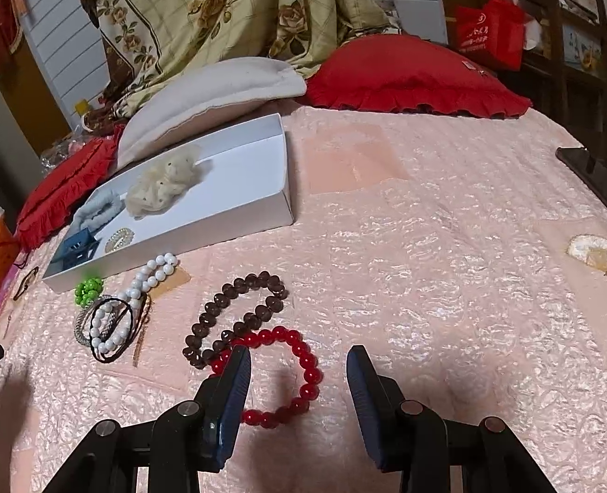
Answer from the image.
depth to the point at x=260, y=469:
114 mm
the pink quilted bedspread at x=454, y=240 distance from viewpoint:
190 mm
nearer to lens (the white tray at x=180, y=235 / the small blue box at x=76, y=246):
The white tray
